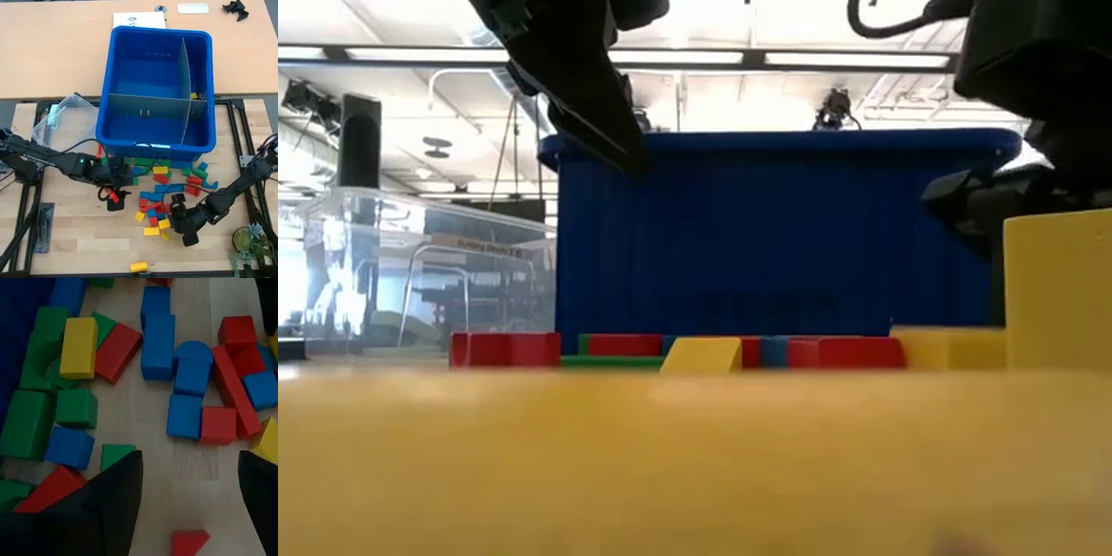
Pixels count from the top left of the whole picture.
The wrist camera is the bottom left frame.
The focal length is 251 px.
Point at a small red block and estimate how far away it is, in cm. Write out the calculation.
Pixel: (189, 542)
Opposite edges: (171, 542), (205, 542)
Size in the image = 205 - 171 = 34 px
True size: about 2.6 cm
Depth = focal length * true size / size in the image = 251 * 2.6 / 34 = 19.2 cm
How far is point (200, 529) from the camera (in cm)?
22.2
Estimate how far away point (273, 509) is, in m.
0.078
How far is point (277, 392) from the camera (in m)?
0.228
